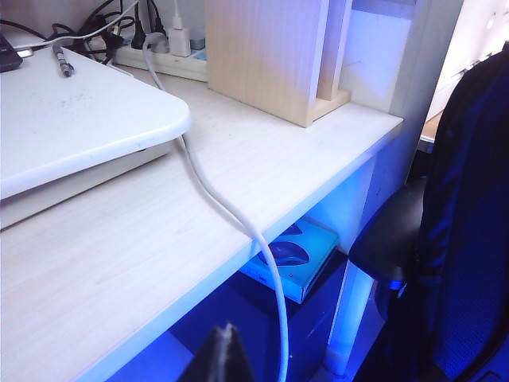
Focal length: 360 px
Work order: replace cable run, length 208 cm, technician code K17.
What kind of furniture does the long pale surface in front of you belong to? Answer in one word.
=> Desk
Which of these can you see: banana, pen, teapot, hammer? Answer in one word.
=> Pen
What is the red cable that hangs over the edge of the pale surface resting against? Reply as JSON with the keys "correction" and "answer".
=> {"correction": "The cable hanging over the edge is white, not red.", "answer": "It rests against the front edge of the pale surface."}
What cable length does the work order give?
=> The work order gives a cable length of 208 cm.
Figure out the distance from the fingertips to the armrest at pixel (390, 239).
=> Around 0.392 m, I'd say.
